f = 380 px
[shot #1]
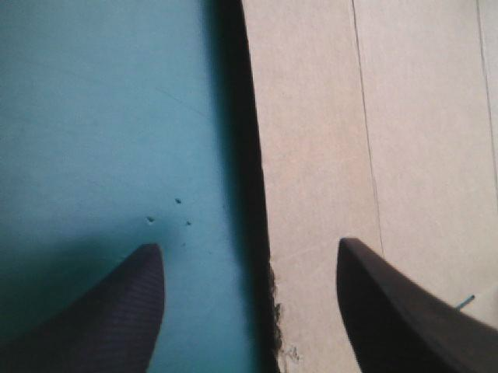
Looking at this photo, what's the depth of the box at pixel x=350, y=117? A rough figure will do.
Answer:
roughly 23 centimetres
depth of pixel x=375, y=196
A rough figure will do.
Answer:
roughly 23 centimetres
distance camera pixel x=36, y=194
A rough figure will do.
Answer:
roughly 13 centimetres
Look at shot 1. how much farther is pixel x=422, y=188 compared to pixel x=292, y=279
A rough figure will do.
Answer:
roughly 7 centimetres
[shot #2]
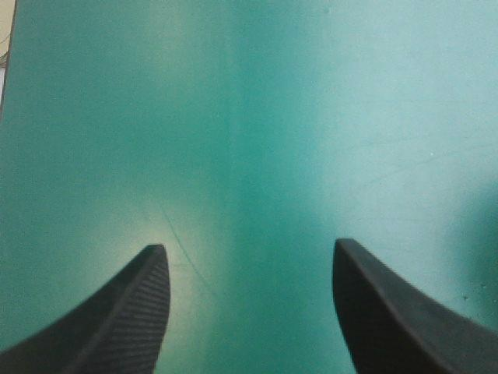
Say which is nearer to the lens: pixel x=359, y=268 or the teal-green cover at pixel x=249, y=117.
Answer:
pixel x=359, y=268
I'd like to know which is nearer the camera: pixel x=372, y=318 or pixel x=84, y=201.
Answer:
pixel x=372, y=318
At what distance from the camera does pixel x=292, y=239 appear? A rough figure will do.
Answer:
roughly 27 centimetres
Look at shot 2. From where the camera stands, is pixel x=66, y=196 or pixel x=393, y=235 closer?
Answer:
pixel x=393, y=235
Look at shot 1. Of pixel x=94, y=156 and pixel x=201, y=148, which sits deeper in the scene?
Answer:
pixel x=201, y=148
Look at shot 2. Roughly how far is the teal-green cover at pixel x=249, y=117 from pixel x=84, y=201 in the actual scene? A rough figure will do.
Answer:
roughly 14 centimetres
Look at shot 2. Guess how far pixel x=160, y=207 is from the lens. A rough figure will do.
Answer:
roughly 28 centimetres
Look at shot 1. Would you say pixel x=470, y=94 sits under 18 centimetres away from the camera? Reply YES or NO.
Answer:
NO
